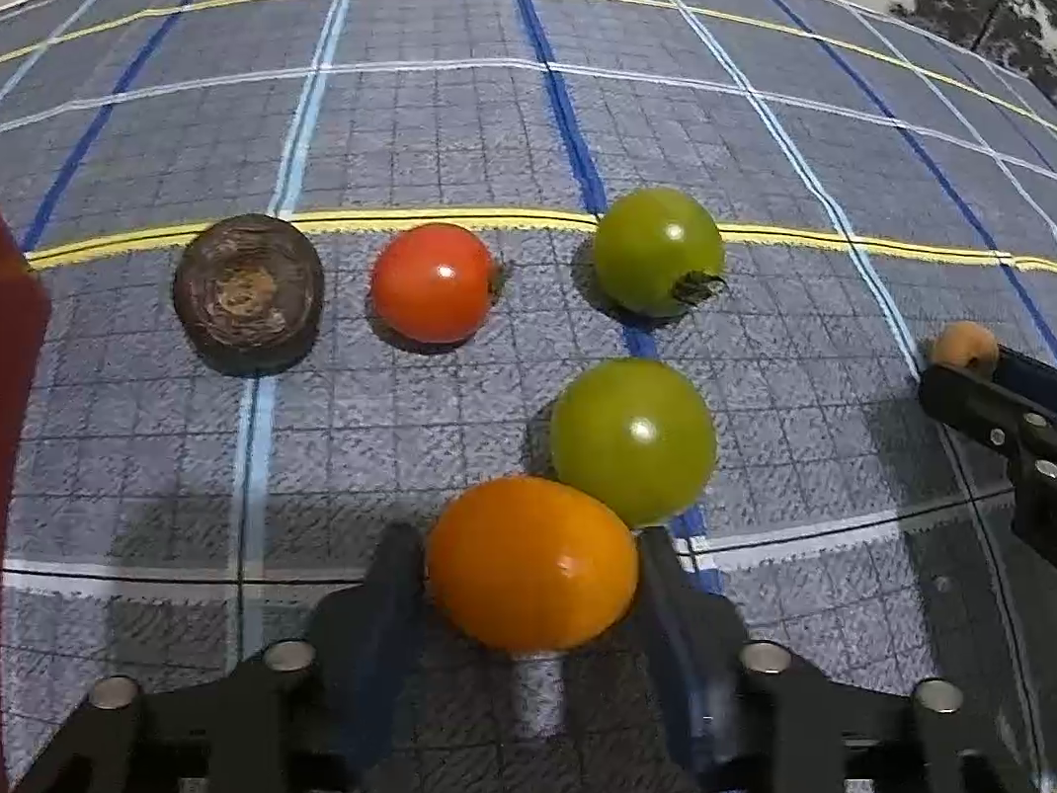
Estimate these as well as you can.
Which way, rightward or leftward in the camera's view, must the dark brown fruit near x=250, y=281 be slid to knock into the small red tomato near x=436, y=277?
rightward
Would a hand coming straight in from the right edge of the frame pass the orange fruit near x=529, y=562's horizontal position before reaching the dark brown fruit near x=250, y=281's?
yes
